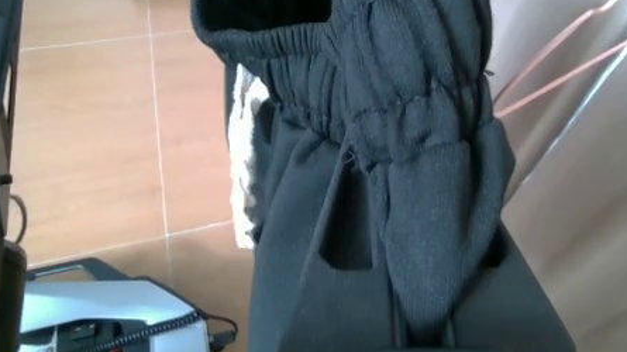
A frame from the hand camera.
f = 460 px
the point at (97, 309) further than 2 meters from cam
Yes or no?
No
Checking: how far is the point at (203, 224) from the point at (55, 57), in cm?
82.6
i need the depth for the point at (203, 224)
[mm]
1310
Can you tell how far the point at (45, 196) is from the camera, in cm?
132.3
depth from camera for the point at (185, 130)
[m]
1.467
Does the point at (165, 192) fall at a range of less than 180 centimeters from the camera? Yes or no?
Yes
